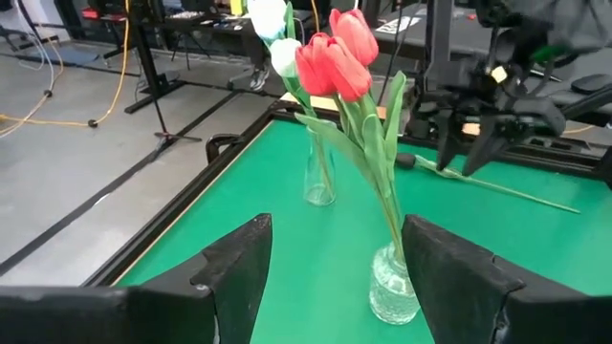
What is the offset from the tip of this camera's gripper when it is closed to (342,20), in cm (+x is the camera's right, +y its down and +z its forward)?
(1.6, -13.7, 12.5)

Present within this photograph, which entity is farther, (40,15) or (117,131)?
(40,15)

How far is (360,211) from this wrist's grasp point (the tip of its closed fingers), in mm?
434

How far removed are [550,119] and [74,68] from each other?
4.425 metres

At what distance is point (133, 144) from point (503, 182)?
7.693ft

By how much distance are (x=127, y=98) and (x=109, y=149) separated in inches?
34.53

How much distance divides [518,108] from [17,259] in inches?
79.49

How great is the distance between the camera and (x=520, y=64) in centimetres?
36.2

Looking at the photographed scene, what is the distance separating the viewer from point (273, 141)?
71.2 centimetres

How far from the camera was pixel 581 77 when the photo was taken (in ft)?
2.659

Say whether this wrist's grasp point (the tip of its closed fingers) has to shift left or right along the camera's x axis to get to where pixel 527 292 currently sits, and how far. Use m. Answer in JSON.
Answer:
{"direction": "right", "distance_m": 0.031}

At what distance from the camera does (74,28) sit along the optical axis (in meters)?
3.653

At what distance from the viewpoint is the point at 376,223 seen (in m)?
0.513

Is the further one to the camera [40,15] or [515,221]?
[40,15]

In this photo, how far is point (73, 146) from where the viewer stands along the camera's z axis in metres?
2.217

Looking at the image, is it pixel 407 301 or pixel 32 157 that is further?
pixel 32 157

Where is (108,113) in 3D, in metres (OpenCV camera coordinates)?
(-1.716, -0.529, 2.628)

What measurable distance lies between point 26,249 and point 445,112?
195.3 centimetres

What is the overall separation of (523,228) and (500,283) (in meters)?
0.546

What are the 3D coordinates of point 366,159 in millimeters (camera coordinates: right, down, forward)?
(51, -14, 271)

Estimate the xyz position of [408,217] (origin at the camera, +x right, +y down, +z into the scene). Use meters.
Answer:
(0.034, 0.015, 0.106)

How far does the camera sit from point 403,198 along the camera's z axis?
561 millimetres

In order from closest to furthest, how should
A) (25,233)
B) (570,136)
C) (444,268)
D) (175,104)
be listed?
(444,268) < (570,136) < (25,233) < (175,104)

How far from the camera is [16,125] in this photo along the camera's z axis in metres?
2.446

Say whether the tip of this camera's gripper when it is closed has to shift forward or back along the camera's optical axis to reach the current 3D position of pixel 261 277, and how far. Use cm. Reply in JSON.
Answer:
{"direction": "back", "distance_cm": 2.2}

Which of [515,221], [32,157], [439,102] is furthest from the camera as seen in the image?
[32,157]

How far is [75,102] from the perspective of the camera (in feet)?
9.091
